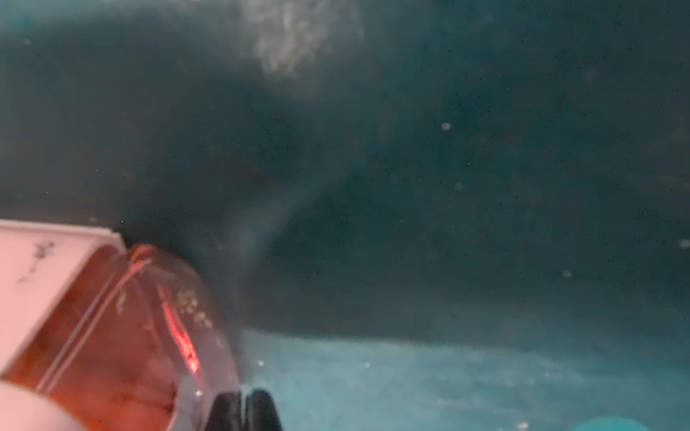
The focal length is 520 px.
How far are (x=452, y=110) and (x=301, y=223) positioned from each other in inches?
1.20

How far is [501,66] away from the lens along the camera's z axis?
0.066 m

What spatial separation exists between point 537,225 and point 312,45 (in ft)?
0.129

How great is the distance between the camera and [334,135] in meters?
0.076

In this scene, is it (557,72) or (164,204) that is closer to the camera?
(557,72)

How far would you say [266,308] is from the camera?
10.5cm

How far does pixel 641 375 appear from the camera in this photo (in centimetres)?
9.8

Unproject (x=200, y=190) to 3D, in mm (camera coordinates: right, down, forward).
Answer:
(-25, -4, 87)

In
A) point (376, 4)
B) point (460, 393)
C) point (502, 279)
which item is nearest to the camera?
point (376, 4)

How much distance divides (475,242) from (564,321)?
1.9 centimetres

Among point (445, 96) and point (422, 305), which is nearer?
point (445, 96)

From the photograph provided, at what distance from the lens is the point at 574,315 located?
9.1 cm

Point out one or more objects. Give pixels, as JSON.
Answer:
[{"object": "clear orange tray", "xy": [126, 357]}]

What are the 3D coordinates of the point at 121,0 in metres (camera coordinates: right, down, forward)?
(-0.032, -0.028, 0.066)

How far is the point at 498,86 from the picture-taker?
0.068 meters

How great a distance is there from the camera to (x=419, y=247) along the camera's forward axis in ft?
0.287

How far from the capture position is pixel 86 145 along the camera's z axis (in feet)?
0.277

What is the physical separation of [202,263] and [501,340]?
0.053m
